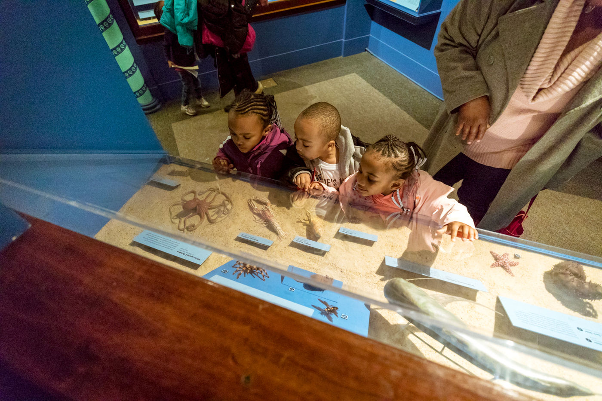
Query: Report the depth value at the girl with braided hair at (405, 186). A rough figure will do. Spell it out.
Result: one thousand one hundred forty-seven millimetres
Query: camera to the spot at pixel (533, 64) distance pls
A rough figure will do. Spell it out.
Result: eight hundred ninety-one millimetres
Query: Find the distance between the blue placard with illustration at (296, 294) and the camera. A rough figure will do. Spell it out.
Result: seven hundred sixty-four millimetres
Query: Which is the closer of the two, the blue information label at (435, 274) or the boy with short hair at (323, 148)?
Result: the blue information label
